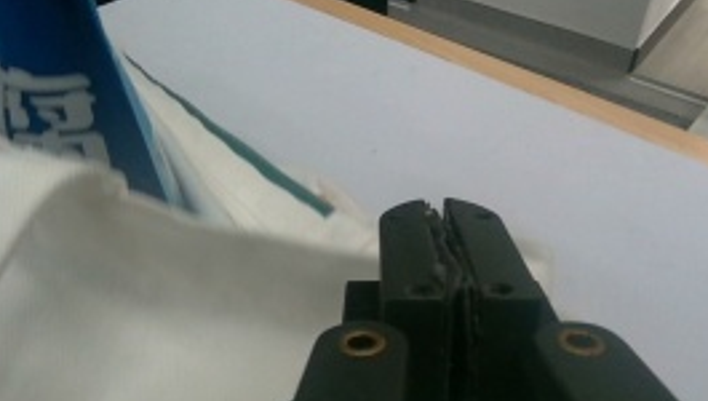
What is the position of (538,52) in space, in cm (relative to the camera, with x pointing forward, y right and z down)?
(171.6, 55.2, -44.3)

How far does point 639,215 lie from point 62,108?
309 millimetres

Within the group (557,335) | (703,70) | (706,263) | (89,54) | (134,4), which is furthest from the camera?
(703,70)

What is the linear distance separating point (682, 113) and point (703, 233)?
1378 mm

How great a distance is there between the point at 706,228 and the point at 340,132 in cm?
24.0

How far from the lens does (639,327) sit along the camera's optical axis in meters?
0.284

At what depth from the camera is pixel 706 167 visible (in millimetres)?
370

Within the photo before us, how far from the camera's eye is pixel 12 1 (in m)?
0.151

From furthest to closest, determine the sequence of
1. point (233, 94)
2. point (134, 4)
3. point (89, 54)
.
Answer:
point (134, 4) > point (233, 94) > point (89, 54)

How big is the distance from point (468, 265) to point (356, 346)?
0.083 ft

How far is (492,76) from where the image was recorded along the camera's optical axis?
48.2cm

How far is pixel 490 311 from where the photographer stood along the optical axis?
0.079 meters

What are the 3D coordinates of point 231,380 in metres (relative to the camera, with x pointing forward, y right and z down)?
(0.214, -0.045, 0.066)

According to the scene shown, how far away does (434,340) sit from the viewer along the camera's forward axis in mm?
81

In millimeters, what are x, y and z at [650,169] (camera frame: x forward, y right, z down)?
(369, 194, -20)

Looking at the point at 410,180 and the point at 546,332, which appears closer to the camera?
the point at 546,332

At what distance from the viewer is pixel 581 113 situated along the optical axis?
0.442m

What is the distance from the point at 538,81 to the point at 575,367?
1.485 feet

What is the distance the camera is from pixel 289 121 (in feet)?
1.390

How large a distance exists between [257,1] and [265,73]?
0.130 meters

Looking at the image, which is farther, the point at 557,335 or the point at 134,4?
the point at 134,4

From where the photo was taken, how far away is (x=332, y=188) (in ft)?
1.198

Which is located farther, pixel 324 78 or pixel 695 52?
pixel 695 52
